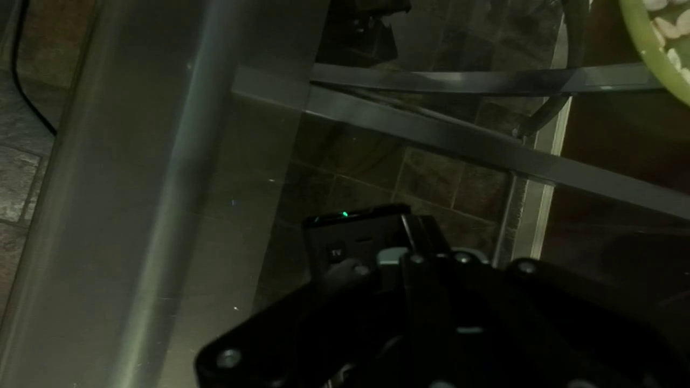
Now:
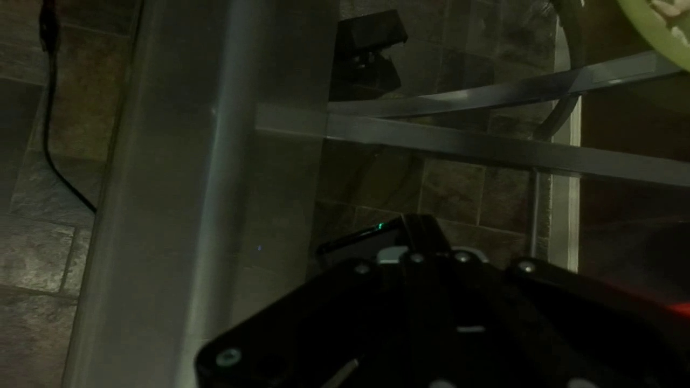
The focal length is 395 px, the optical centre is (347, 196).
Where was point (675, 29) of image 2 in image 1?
[671, 51]
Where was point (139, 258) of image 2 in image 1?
[94, 213]
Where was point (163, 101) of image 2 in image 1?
[134, 47]
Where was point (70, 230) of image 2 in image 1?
[34, 160]
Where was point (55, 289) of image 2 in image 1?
[14, 218]
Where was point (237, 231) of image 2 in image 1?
[202, 197]
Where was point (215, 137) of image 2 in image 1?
[188, 95]
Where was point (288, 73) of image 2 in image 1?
[275, 36]
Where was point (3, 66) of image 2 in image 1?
out of view
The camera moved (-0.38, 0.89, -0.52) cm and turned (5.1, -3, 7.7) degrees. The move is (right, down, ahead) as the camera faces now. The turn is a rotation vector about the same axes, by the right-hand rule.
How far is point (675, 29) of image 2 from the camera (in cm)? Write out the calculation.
Match in image 1: (671, 51)
Lens distortion: small
Without the rotation = (671, 51) rotated by (-5.1, 3, -7.7) degrees = (675, 41)
Disparity in y = 41 − 29 = 12 px
Pixels from centre = 41 − 196 = -155 px
Depth = (focal length × move down − pixels from centre × move ahead) ÷ disparity = (395 × 0.89 − (-155) × (-0.52)) ÷ 12 = (351.55 − 80.6) ÷ 12 = 270.95 ÷ 12 = 22.6 cm
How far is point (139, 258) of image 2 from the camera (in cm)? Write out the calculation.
Match in image 1: (94, 213)
Lens distortion: small
Without the rotation = (94, 213) rotated by (-5.1, 3, -7.7) degrees = (126, 279)
Disparity in y = 279 − 258 = 21 px
Pixels from centre = 279 − 196 = 83 px
Depth = (focal length × move down − pixels from centre × move ahead) ÷ disparity = (395 × 0.89 − 83 × (-0.52)) ÷ 21 = (351.55 − (-43.16)) ÷ 21 = 394.71 ÷ 21 = 18.8 cm
